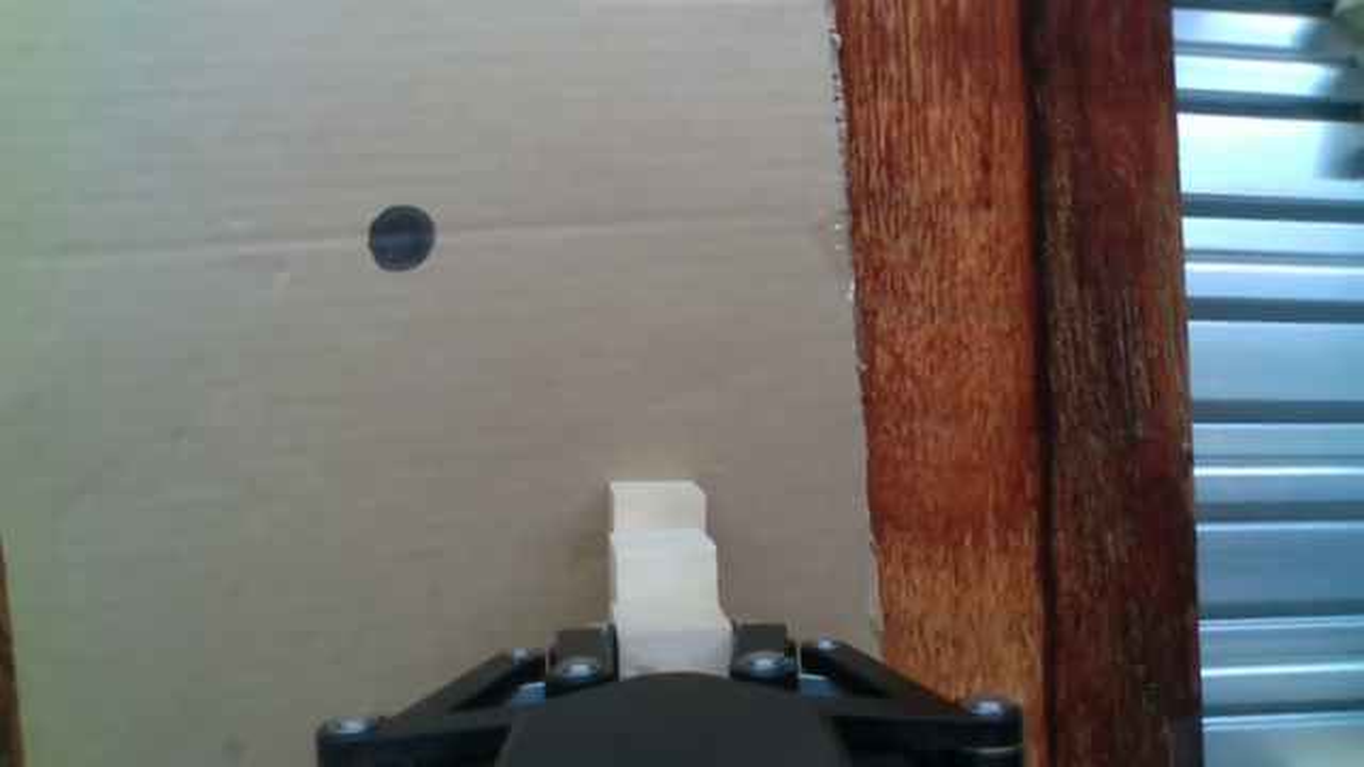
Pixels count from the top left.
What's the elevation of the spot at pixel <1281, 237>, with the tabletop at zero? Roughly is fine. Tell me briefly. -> It's 0 cm up.
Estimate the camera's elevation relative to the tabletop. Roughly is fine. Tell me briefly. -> It's 34 cm up.
